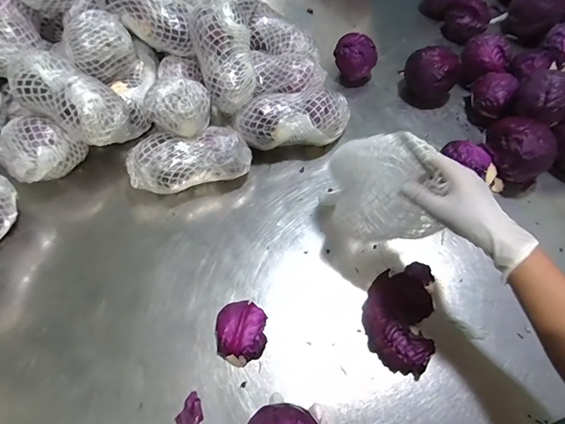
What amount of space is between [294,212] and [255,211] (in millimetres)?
65

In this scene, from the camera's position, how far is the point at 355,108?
2.360 feet

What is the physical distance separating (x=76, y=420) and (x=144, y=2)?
22.92 inches

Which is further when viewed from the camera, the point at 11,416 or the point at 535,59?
the point at 535,59

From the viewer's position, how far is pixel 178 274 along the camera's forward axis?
0.573 meters

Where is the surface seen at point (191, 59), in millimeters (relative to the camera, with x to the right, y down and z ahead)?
(-159, -271, 664)

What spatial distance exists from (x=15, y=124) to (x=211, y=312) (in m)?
0.402

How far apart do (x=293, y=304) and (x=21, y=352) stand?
0.356 metres

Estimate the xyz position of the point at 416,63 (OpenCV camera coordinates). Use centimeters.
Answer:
(25.1, -27.8, 67.3)

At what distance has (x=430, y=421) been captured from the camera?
473mm

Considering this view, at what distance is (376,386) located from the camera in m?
0.495

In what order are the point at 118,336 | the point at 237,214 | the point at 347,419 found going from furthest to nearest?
the point at 237,214 → the point at 118,336 → the point at 347,419

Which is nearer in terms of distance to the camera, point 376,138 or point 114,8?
point 376,138

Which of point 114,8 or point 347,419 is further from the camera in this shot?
point 114,8

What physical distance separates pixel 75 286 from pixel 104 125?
236 mm

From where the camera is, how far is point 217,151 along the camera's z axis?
0.581 meters

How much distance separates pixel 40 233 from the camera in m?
0.625

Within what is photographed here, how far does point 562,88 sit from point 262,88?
1.619 ft

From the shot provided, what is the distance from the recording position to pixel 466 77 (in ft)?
2.314

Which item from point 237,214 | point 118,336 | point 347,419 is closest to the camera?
point 347,419

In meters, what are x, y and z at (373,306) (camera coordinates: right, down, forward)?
(0.126, 0.129, 0.523)

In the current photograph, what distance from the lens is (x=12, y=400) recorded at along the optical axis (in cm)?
49.9

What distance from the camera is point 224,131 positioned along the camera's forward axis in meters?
0.601
